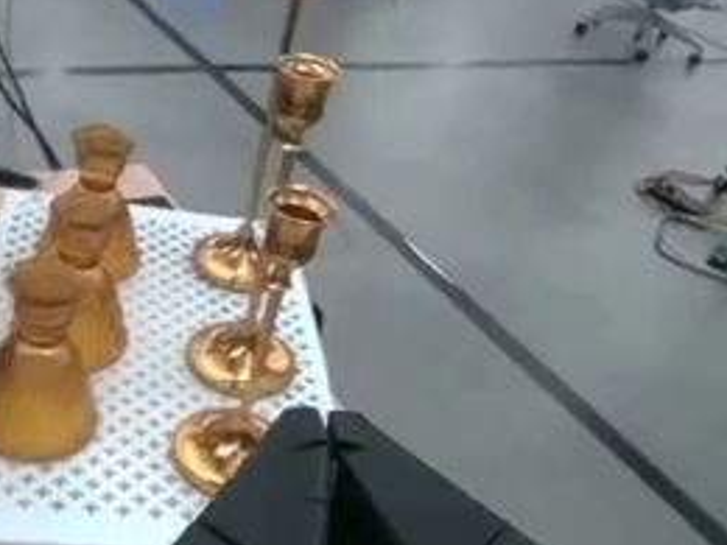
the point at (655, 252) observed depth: 328.0 centimeters.
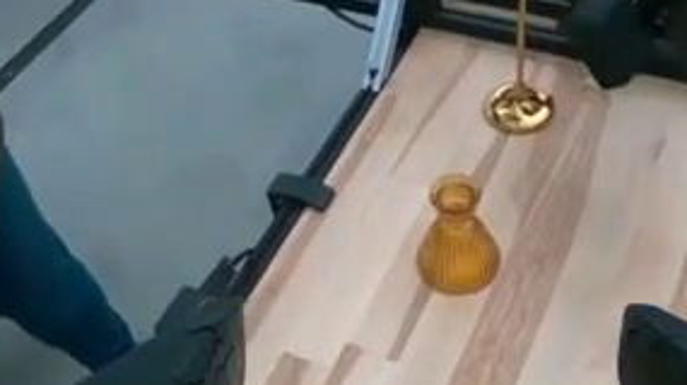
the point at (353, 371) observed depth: 60.5 centimeters.
